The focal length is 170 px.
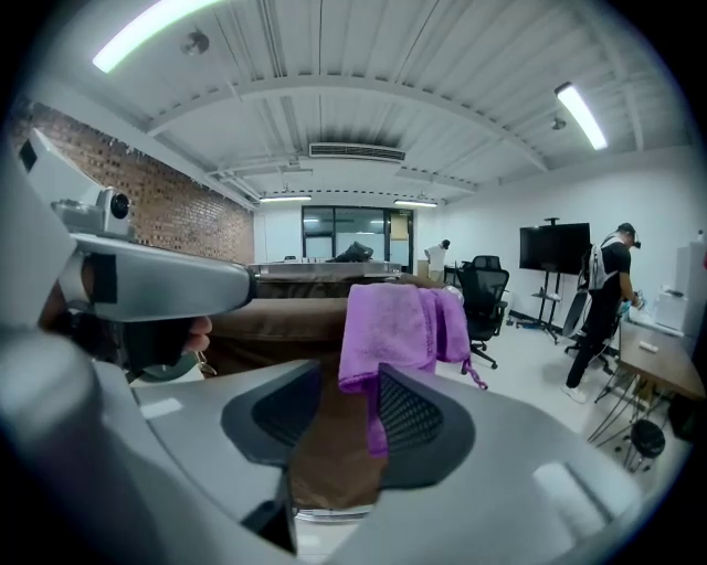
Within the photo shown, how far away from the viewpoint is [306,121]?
1964 millimetres

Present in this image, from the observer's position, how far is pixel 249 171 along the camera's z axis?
2.720 metres

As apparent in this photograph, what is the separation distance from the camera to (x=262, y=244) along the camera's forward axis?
4112mm
